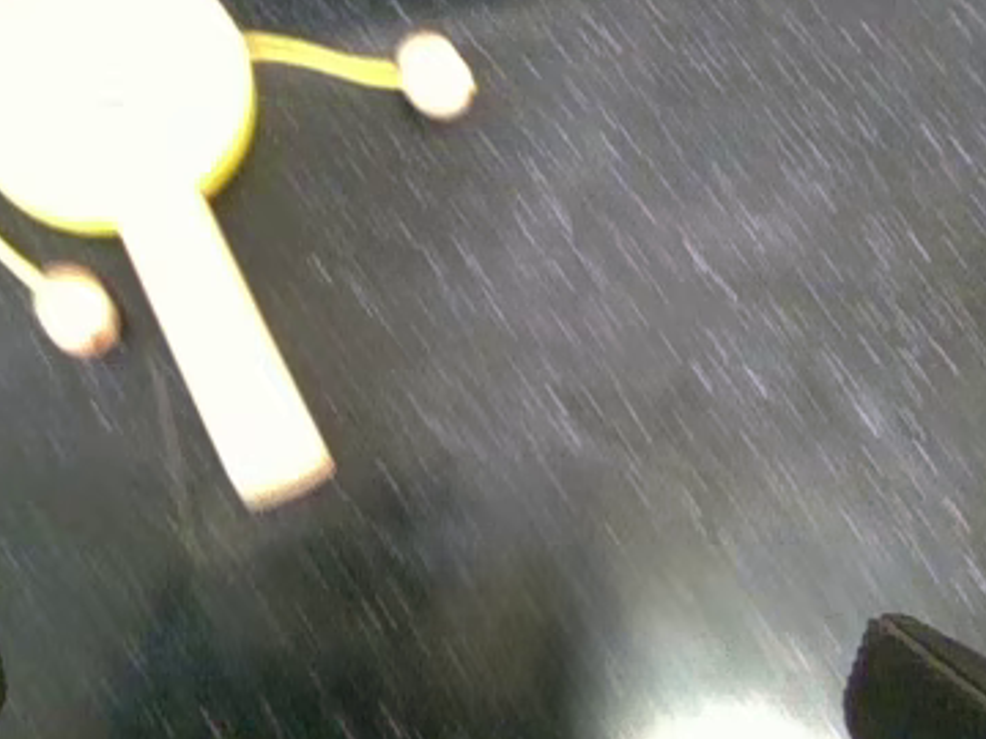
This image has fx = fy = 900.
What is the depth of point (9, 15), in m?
0.152
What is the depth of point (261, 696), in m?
0.140
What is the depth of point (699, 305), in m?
0.164
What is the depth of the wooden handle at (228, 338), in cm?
14.0
